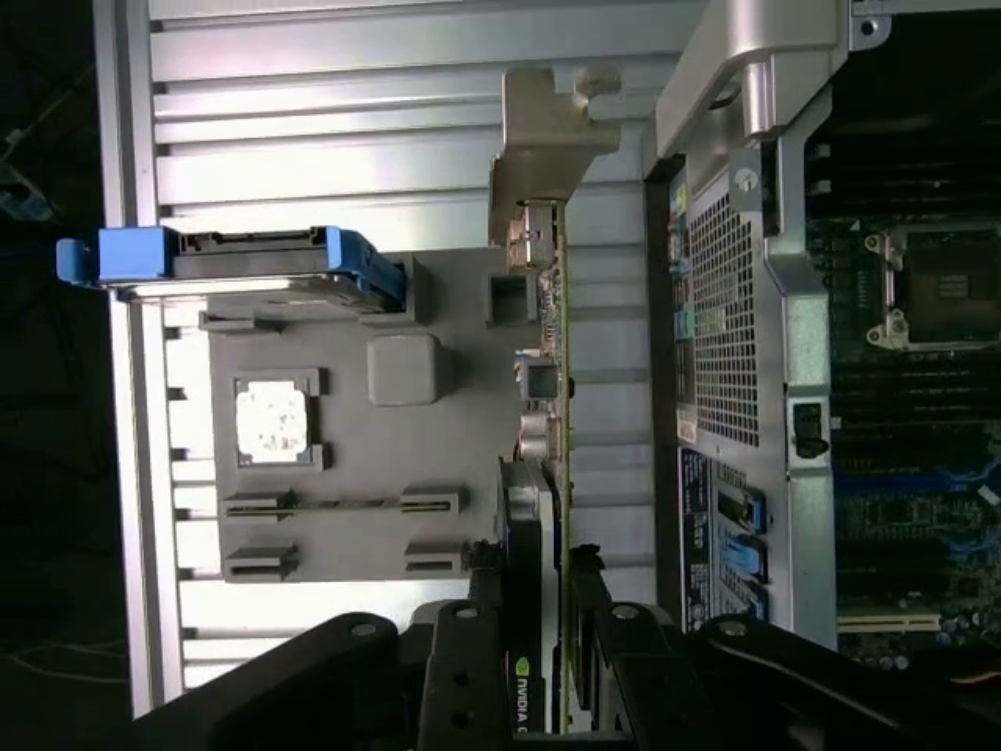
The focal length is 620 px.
How wide do my fingers need to spread to hold the square silver processor chip? (in inches) Digits only. 1.7
For this image, determine the depth of the square silver processor chip. (in inches) Digits only. 14.9
